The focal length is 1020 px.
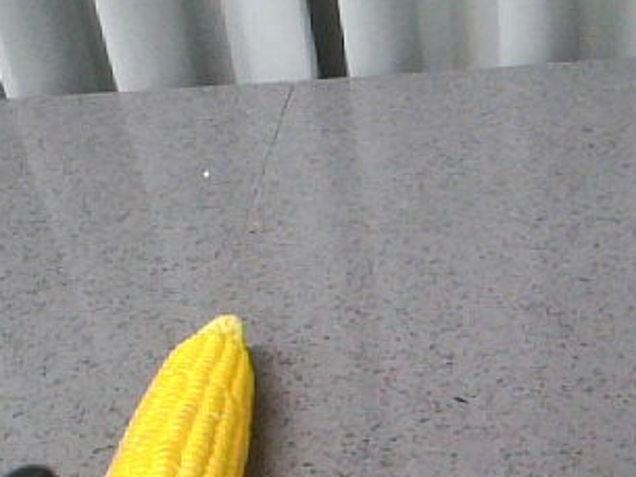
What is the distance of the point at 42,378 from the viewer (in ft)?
1.605

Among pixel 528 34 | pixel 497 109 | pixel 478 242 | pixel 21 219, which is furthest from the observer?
pixel 528 34

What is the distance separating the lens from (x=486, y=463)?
403 mm

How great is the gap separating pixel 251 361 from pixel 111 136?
1.054ft

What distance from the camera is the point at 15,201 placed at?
64.9 centimetres

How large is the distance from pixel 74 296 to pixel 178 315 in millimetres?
64

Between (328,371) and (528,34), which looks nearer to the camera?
(328,371)

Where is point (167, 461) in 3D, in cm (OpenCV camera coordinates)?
(-5.1, 7.7, 35.8)

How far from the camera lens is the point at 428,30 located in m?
0.754

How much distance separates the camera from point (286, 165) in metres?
0.644

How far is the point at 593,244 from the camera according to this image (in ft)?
1.718

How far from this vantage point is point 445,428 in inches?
16.67

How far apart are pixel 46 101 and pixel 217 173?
0.202m

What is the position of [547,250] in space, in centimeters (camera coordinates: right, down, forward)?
(11.9, 0.6, 52.4)

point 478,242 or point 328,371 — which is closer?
point 328,371

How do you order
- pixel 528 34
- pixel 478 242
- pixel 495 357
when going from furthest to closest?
pixel 528 34, pixel 478 242, pixel 495 357

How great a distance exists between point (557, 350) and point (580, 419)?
4.5 cm

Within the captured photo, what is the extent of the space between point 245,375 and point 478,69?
0.394m

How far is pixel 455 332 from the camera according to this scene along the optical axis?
47.7 cm

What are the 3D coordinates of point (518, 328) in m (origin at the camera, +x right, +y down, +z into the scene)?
(0.093, 0.042, 0.473)

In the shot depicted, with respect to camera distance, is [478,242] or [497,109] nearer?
[478,242]

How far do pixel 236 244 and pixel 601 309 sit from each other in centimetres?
20.4

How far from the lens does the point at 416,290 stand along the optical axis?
0.511 m
